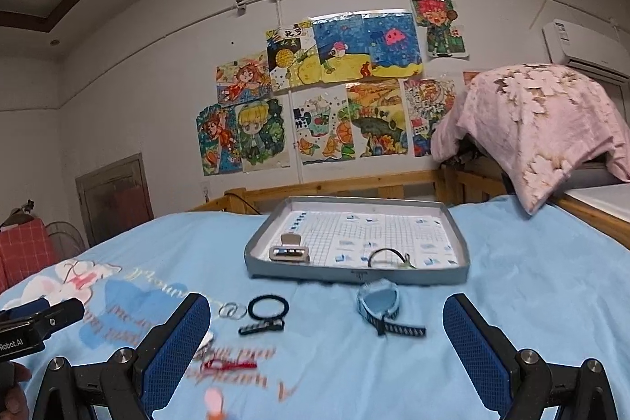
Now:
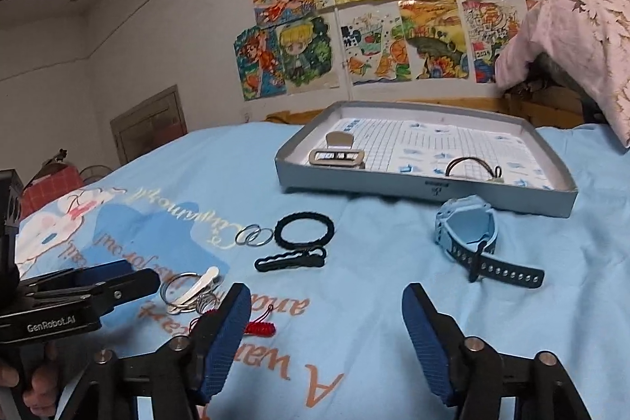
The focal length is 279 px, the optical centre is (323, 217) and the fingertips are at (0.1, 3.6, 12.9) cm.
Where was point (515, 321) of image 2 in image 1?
[403, 359]
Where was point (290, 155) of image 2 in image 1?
[254, 248]
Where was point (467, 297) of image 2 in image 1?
[374, 346]
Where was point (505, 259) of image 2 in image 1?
[401, 322]
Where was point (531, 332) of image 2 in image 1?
[412, 365]
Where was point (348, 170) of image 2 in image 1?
[297, 265]
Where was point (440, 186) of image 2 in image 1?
[361, 274]
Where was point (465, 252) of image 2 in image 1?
[374, 319]
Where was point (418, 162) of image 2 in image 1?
[350, 252]
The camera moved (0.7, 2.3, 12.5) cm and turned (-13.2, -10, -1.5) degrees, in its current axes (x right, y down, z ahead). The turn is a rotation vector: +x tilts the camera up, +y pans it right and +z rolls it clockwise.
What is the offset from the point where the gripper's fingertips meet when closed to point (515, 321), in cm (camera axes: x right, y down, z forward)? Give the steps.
In image 1: (403, 359)
Lens distortion: too large to triangulate
Depth by eye ≈ 12.5 cm
Right of the camera ≈ 11.1 cm
Down from the camera ≈ 6.0 cm
From the fingertips = (right, down, depth) - fingertips = (11.1, 6.0, 12.5) - (0.1, 3.6, 12.9) = (11.0, 2.4, -0.4) cm
Between the fingers? no
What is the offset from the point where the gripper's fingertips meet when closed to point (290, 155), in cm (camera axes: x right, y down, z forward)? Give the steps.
In image 1: (254, 248)
Lens distortion: too large to triangulate
Depth by eye ≈ 35.5 cm
Right of the camera ≈ -4.4 cm
Down from the camera ≈ -8.0 cm
From the fingertips = (right, down, depth) - fingertips = (-4.4, -8.0, 35.5) - (0.1, 3.6, 12.9) = (-4.5, -11.6, 22.6) cm
Between the fingers? no
